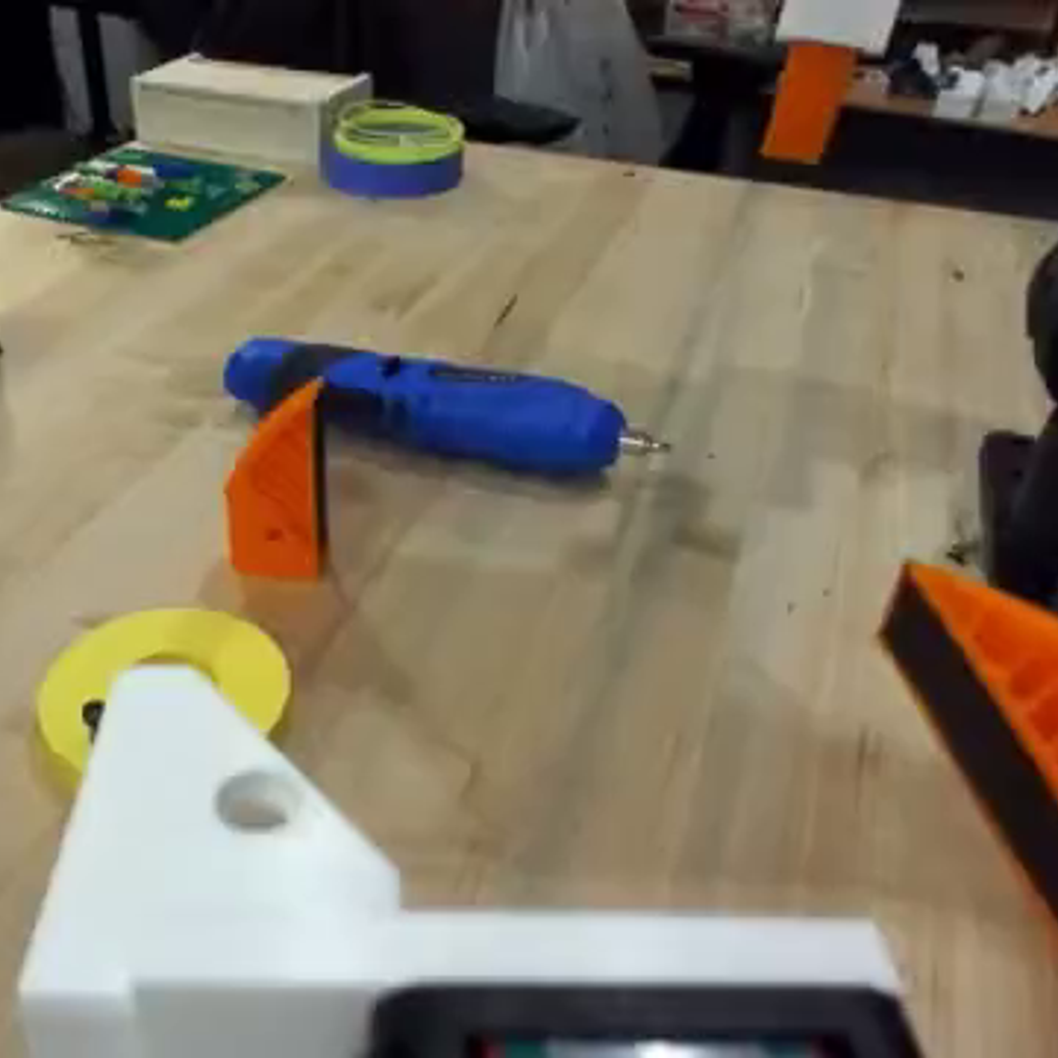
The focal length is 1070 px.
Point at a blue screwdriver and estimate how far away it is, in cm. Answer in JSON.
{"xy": [506, 421], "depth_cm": 51.1}
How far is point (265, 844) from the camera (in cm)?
12.5
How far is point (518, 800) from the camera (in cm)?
36.6
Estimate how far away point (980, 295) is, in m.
0.72
